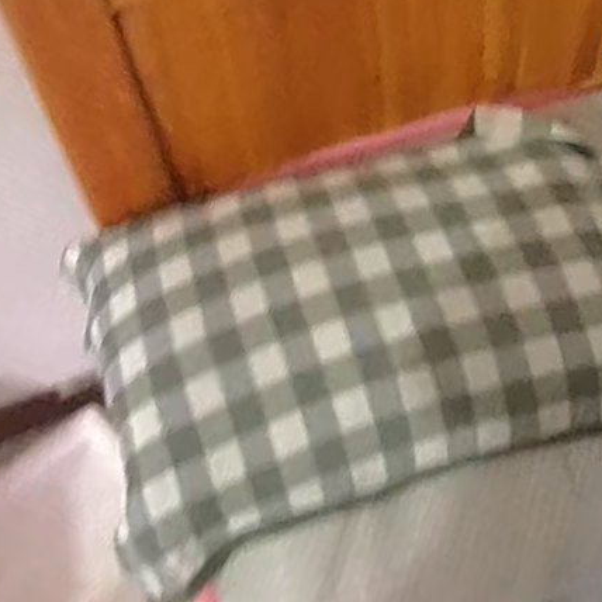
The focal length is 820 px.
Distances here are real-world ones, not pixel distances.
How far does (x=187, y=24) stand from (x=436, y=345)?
1.560ft

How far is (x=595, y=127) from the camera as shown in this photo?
3.784 feet

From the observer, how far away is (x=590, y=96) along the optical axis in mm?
1217

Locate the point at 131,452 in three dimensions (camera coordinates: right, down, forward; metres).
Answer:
(-0.180, 0.160, 0.906)

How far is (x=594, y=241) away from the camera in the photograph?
0.941 meters

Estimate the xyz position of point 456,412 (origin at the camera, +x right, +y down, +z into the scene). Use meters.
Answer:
(0.168, 0.120, 0.892)

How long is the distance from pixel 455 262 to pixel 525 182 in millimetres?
150

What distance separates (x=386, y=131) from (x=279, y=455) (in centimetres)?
48.8

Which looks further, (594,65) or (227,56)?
(594,65)

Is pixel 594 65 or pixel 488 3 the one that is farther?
pixel 594 65

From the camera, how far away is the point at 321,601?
0.878 meters

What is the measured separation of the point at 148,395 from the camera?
36.34 inches

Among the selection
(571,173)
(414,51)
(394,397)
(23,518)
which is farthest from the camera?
(23,518)

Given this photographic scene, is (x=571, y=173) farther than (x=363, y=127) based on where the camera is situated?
No

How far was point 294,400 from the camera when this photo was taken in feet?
2.915

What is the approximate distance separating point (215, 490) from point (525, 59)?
29.21 inches

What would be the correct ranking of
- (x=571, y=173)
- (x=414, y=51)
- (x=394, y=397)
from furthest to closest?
(x=414, y=51)
(x=571, y=173)
(x=394, y=397)

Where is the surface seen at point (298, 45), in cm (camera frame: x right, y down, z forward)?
(-0.3, -32.8, 103.9)

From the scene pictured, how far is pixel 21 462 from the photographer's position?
5.222 feet

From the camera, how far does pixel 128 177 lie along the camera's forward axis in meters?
1.092

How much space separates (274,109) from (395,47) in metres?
0.184

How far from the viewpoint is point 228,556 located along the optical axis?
923mm

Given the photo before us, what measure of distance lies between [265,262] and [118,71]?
11.45 inches
